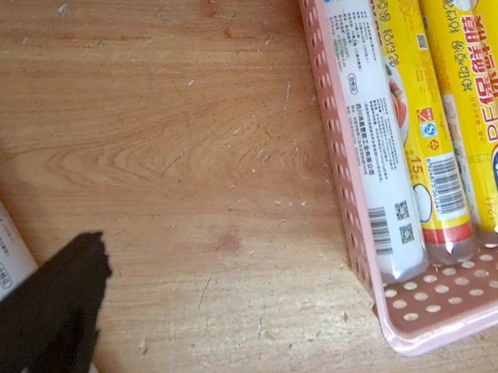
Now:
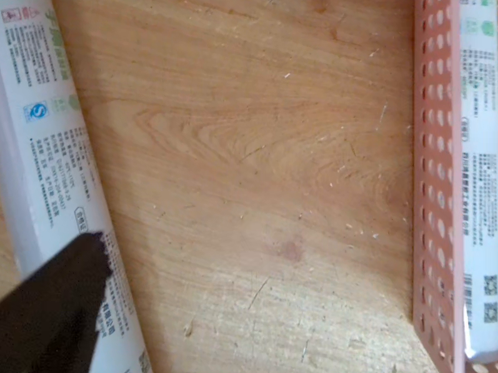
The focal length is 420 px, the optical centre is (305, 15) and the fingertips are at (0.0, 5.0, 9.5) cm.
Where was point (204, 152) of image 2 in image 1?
[123, 177]
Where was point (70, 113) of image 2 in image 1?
out of view
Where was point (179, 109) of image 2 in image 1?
[89, 144]
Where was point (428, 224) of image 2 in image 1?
[342, 176]
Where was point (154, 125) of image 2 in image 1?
[66, 166]
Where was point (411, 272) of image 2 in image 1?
[342, 225]
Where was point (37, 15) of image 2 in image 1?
out of view
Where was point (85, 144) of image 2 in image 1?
out of view
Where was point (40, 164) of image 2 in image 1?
out of view
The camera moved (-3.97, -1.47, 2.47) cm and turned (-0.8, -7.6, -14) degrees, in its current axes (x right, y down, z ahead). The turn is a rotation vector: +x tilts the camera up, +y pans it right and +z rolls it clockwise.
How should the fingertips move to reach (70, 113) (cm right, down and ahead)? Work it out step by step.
In image 1: out of view, so can't triangulate
Depth by eye ≈ 25.1 cm
Right of the camera ≈ -14.1 cm
Down from the camera ≈ 5.5 cm
Offset = (right, down, depth) - fingertips = (-14.1, 5.5, 25.1) - (0.0, 5.0, 9.5) = (-14.1, 0.5, 15.6) cm
If I closed now, would that point be between the fingertips? no
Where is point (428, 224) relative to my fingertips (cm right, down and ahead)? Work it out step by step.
In image 1: (342, 176)
Lens distortion: small
Without the rotation = (342, 176) rotated by (0.8, 7.6, 14) degrees = (358, 183)
Shift in x = 358 - 428 = -70 px
Pixels from centre = 358 - 305 = 53 px
Depth = (focal length × move right - pixels from centre × move ahead) / shift = (420 × (-3.97) - 53 × 2.47) / (-70) = (-1667.4 - 130.91) / (-70) = -1798.31 / (-70) = 25.7 cm
Right of the camera ≈ 7.6 cm
Down from the camera ≈ 12.0 cm
Offset = (right, down, depth) - fingertips = (7.6, 12.0, 25.7) - (0.0, 5.0, 9.5) = (7.6, 7.0, 16.2) cm
If I closed now, would that point be between the fingertips? no
